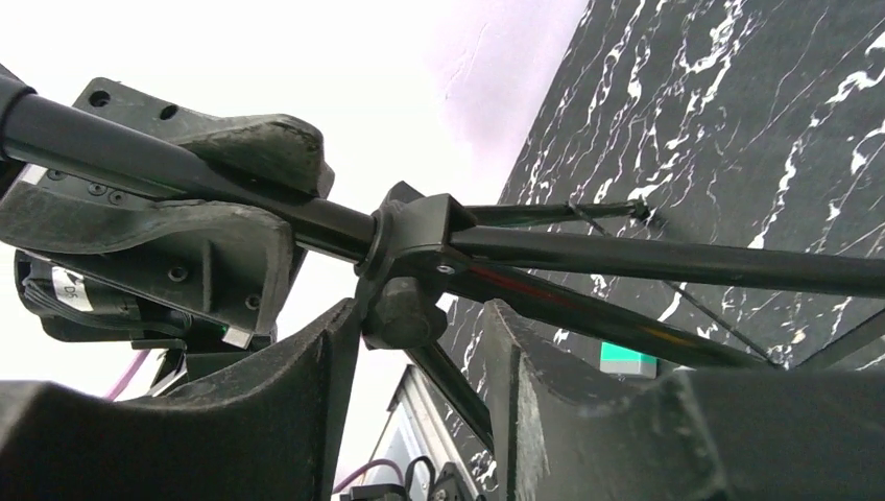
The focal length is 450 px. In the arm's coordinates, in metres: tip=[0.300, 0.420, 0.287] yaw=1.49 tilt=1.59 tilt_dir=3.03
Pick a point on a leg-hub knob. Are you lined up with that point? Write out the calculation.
Leg-hub knob: at (401, 308)
Going straight down, the gripper lands at: (419, 308)
Gap right in the picture ≈ 0.006 m (as if seen from straight overhead; perspective puts the point's pixel left of the landing spot)
Gap up in the picture ≈ -0.008 m
Picture right, in the arm's axes = (cos(yaw), sin(yaw)) = (cos(1.49), sin(1.49)) = (0.081, 0.997)
Picture up, in the arm's axes = (-sin(yaw), cos(yaw)) = (-0.997, 0.081)
Move = gap right × picture right + gap up × picture up = 0.006 × (0.081, 0.997) + (-0.008) × (-0.997, 0.081) = (0.008, 0.005) m
Goal = tip + move = (0.300, 0.420) + (0.008, 0.005) = (0.308, 0.425) m
Length of the move = √(0.008² + 0.005²) = 0.009 m
Lined up (within 0.02 m)? 0.009 < 0.02, so yes
